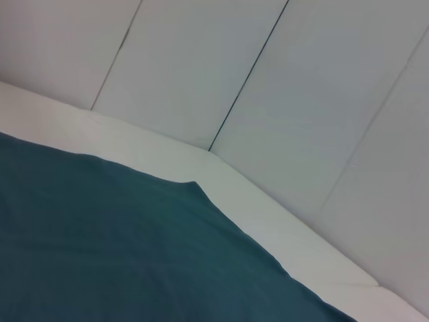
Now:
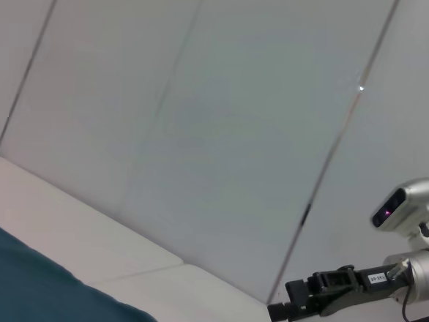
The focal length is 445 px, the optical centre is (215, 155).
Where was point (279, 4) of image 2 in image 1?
out of view
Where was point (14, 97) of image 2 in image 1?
[232, 101]
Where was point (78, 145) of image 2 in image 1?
[283, 150]
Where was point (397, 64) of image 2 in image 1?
out of view
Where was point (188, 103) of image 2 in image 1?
[406, 120]
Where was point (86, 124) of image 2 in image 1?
[294, 131]
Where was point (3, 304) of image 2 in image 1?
[227, 274]
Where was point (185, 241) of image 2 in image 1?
[383, 264]
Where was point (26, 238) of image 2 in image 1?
[239, 225]
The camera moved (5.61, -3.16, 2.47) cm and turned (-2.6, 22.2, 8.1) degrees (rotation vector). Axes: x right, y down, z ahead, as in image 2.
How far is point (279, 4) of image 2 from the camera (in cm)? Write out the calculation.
In image 1: out of view, so can't triangulate
Estimated depth ≈ 89.5 cm
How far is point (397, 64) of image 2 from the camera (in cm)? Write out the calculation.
In image 1: out of view, so can't triangulate
Estimated depth ≈ 79.3 cm
